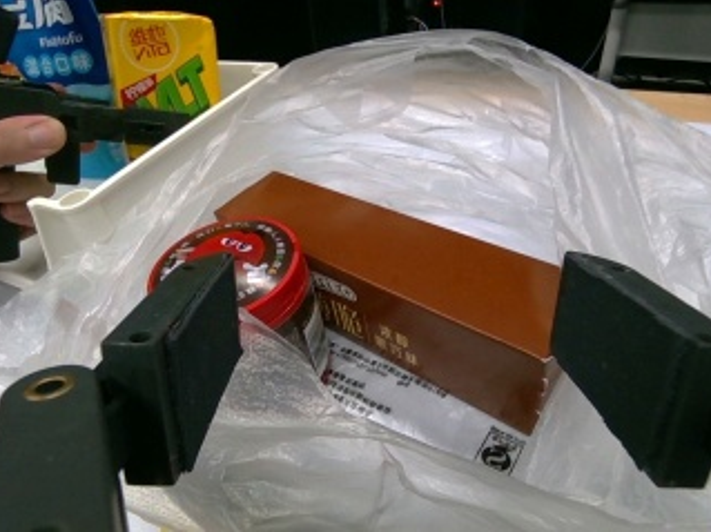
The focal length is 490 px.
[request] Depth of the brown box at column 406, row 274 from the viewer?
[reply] roughly 0.205 m
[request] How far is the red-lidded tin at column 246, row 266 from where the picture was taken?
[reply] roughly 0.192 m
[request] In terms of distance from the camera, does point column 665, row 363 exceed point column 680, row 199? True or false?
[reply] false
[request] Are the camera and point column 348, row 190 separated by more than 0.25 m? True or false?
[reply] true
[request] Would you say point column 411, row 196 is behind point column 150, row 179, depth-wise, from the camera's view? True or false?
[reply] true
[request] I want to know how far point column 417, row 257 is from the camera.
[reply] roughly 0.212 m
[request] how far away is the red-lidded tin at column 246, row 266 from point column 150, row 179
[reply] roughly 0.122 m
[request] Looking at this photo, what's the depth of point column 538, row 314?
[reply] roughly 0.181 m
